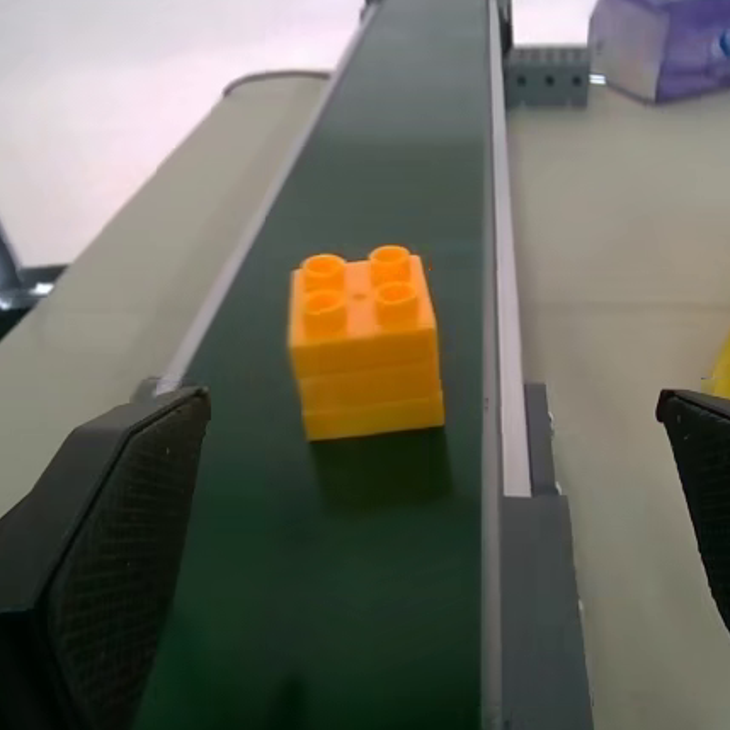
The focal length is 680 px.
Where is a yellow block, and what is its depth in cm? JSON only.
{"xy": [363, 342], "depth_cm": 14.5}
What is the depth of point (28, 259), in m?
1.044
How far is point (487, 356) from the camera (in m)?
0.174
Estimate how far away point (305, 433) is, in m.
0.160
